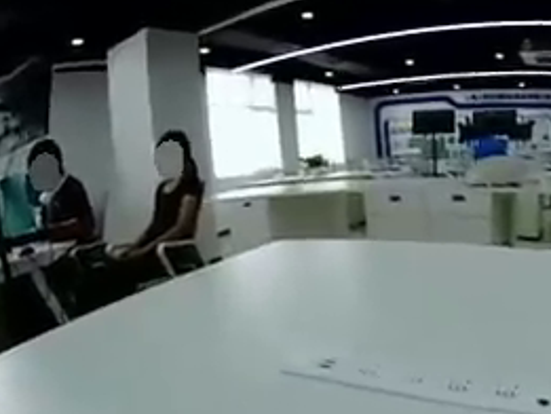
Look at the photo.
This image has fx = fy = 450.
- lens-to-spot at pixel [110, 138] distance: 5.18 m.
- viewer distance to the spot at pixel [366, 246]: 0.98 m.
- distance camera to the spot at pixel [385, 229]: 2.79 m.
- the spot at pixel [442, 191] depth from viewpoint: 2.53 m.
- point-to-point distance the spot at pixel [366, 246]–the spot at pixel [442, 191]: 1.74 m.
